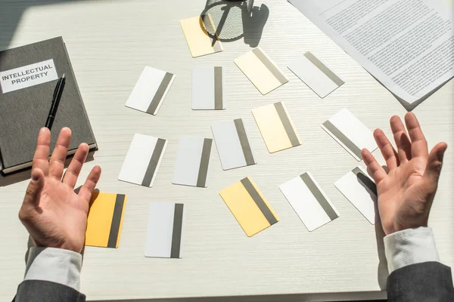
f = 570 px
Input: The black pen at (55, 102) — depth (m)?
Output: 0.927 m or so.
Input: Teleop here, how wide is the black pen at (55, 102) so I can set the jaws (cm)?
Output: Just about 1.2 cm.
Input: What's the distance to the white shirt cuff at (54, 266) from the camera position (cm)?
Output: That's 81.4 cm.
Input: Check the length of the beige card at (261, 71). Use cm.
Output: I'd put the beige card at (261, 71) at 8.2 cm.
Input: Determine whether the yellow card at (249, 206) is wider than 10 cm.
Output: No.
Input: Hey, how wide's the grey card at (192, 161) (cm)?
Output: Probably around 5.3 cm.
